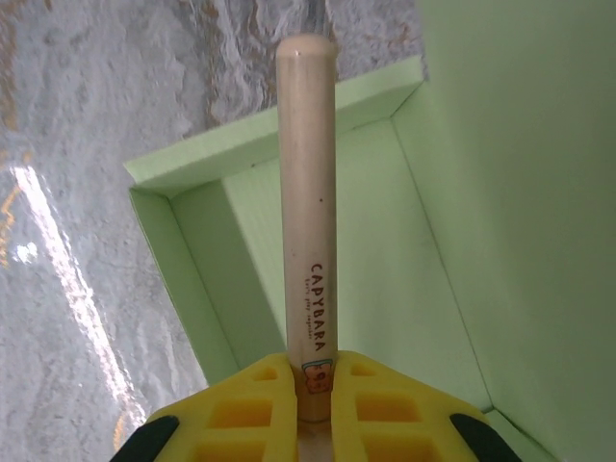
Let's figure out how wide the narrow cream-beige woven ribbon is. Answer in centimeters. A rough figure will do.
I can't tell, because I don't see any narrow cream-beige woven ribbon.
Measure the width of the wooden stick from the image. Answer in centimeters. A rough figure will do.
Roughly 1 cm.
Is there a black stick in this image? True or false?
false
